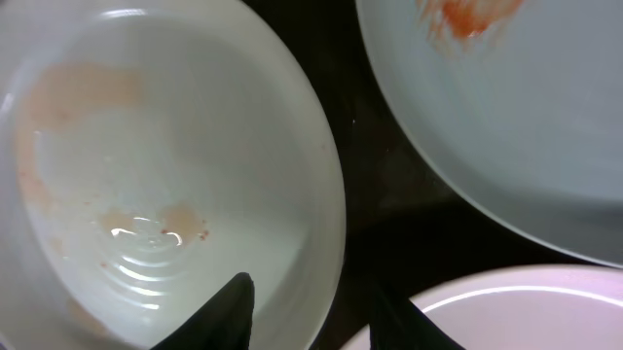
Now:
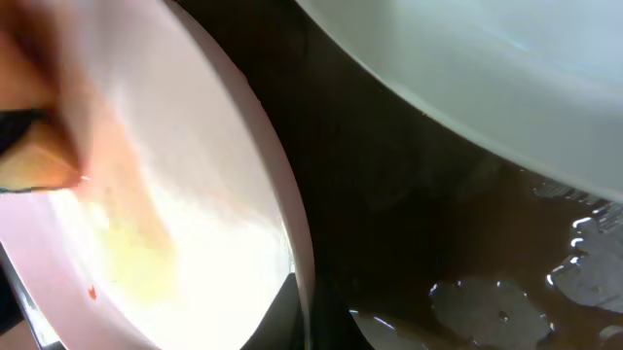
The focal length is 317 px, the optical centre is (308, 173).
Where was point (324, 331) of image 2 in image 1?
on the gripper
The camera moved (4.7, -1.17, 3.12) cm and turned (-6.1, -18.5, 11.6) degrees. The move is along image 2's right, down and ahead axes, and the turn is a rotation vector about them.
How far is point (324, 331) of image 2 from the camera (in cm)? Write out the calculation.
Same point in image 1: it moves with the camera, so can't triangulate
Depth by eye ~ 6.2 cm
